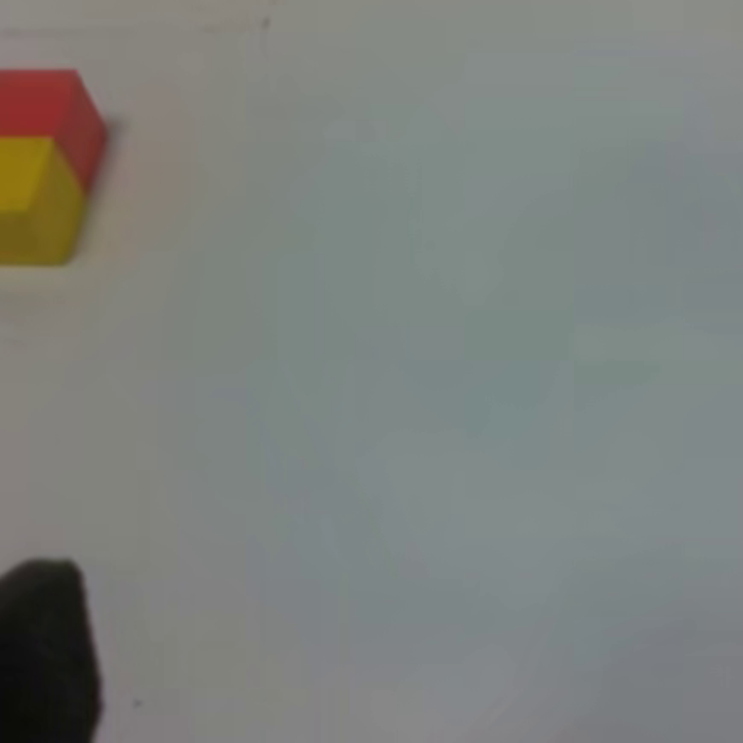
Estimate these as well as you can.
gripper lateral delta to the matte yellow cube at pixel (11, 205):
179 mm to the left
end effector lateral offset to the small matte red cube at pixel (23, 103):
186 mm to the left
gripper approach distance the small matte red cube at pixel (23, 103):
370 mm
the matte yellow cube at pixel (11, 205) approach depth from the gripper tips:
322 mm
